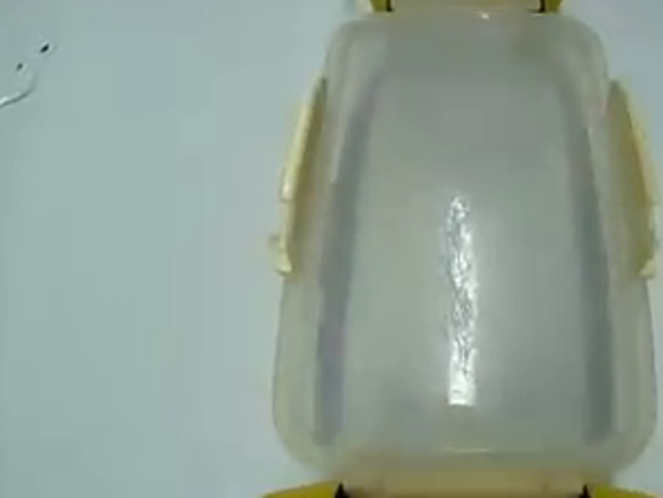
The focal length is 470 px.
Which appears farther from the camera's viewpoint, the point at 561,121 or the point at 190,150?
the point at 190,150

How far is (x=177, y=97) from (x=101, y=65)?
0.105 meters

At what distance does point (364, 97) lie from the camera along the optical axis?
0.192 meters

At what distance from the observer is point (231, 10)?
0.282 metres

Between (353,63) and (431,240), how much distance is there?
9.2 centimetres

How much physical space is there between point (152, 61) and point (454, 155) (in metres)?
0.220

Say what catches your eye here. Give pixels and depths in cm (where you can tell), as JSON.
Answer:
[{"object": "yellow side latch", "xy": [295, 175]}, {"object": "clear plastic food container", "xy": [463, 273]}, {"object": "white table", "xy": [70, 273], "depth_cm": 23.1}]

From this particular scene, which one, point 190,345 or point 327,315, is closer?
point 327,315

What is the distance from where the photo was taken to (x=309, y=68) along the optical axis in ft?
0.779

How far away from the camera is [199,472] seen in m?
0.172

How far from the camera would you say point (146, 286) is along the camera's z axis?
8.32 inches

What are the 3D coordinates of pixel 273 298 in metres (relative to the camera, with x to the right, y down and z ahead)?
(-0.024, 0.019, 0.190)

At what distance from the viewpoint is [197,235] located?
0.699 feet

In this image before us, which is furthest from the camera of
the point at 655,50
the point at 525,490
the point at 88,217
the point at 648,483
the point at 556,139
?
the point at 88,217

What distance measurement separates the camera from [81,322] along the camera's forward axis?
0.216 meters

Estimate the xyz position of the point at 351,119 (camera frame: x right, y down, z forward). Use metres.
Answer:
(0.007, -0.053, 0.190)

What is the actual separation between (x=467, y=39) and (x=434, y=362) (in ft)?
0.439

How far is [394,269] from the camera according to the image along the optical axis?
161 mm
